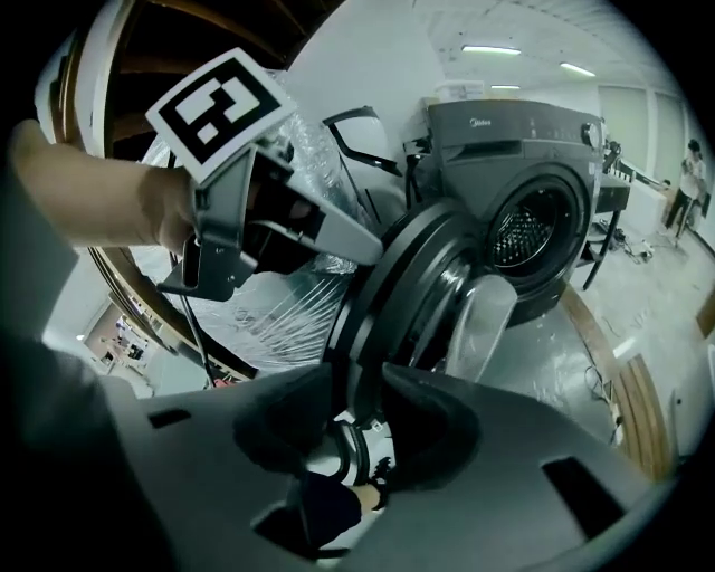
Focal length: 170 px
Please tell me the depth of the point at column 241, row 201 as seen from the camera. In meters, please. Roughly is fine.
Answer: 0.07
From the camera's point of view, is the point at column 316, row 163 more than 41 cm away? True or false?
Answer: false
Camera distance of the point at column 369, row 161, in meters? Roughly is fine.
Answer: 0.83
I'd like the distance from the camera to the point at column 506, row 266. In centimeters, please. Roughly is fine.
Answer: 52
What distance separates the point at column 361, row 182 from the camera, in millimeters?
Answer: 897
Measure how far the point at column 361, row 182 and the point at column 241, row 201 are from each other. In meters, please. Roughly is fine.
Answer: 0.99
